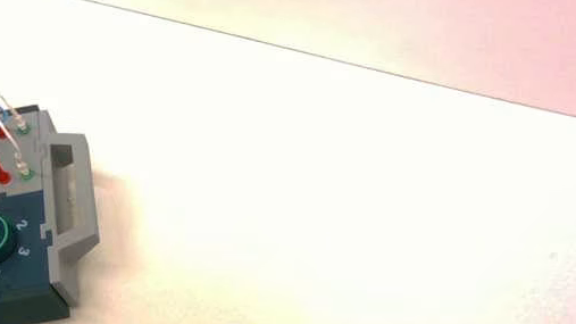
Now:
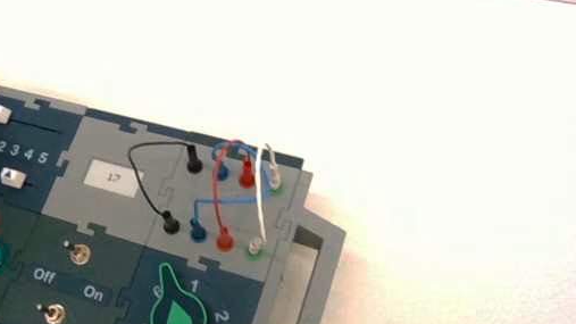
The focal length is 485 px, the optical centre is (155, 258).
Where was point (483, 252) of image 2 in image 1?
[406, 298]
